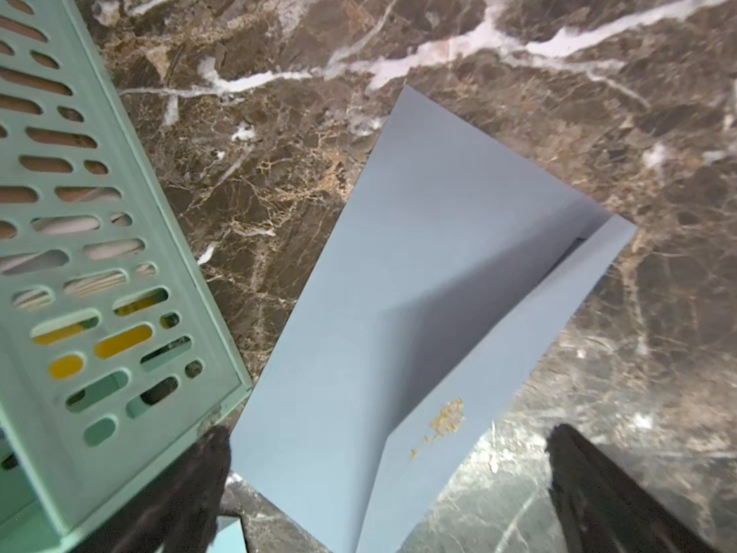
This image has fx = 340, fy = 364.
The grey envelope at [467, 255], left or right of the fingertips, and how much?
3.4 cm to the right
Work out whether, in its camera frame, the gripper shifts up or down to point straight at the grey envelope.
Up
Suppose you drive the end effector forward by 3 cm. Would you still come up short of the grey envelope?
Yes
